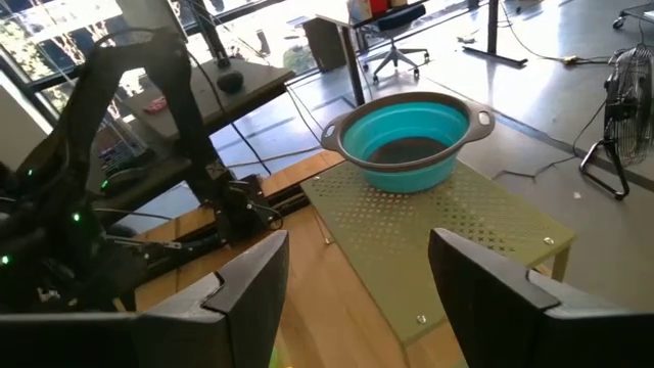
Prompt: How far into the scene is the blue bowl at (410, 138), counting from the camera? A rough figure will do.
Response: Roughly 57 centimetres.

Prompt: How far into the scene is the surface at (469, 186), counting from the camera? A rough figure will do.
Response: Roughly 46 centimetres.

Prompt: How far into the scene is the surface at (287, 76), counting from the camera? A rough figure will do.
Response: Roughly 107 centimetres.

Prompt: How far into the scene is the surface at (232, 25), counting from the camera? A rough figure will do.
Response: Roughly 331 centimetres.

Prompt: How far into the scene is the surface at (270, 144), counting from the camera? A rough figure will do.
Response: Roughly 283 centimetres.

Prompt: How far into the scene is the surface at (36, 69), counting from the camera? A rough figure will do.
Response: Roughly 290 centimetres.

